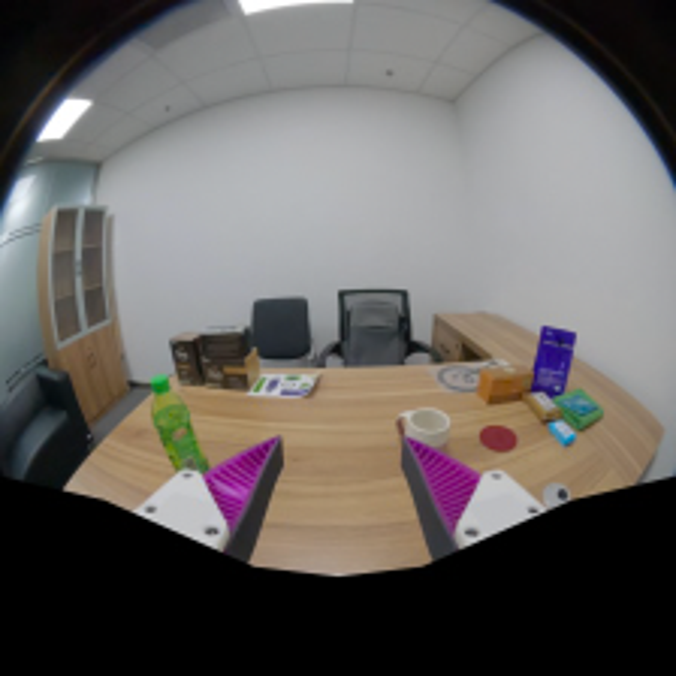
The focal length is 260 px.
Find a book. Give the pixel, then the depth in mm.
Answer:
(285, 384), 720 mm

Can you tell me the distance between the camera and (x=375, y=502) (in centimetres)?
33.8

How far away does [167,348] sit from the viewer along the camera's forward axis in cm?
197.7

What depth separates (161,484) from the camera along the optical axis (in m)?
0.329

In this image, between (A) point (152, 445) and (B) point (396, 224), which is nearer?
(A) point (152, 445)

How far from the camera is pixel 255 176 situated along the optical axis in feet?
5.215

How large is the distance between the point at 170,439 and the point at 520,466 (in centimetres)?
58.9

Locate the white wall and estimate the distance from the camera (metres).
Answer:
(303, 182), 1.613 metres

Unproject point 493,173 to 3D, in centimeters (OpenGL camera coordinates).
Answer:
(99.2, 105.3, -122.6)

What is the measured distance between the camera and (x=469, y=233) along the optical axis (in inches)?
66.81

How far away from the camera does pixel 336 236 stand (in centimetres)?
172.9

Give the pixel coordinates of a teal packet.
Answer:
(577, 411)

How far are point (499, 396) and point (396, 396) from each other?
0.883ft

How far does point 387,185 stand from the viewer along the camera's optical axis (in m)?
1.614

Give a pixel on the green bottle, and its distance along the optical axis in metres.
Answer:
[179, 427], 0.312 metres

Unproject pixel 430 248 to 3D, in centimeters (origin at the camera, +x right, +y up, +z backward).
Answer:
(64.7, 62.7, -174.2)

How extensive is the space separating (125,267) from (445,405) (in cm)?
266.4

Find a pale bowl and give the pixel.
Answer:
(427, 427)

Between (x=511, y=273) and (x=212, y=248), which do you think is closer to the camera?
(x=511, y=273)

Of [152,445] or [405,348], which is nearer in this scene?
[152,445]

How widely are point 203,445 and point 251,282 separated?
5.046ft

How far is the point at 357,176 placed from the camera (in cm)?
159.8

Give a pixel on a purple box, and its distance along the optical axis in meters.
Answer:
(553, 360), 0.531 meters
